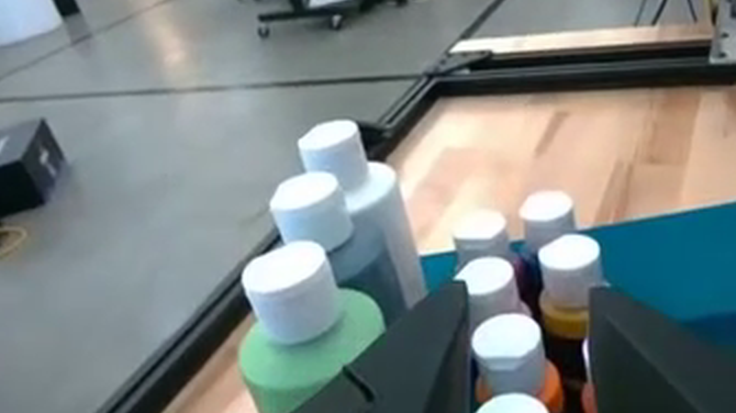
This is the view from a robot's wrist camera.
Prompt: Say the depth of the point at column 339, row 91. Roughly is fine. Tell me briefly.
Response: About 136 inches.

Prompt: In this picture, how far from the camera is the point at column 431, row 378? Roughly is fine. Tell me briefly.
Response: It's about 3 inches away.

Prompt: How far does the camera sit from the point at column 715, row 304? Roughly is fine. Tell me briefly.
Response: Maybe 15 inches.

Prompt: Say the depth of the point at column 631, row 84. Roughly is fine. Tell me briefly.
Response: Close to 26 inches.

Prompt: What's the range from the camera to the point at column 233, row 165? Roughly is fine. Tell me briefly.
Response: About 118 inches.

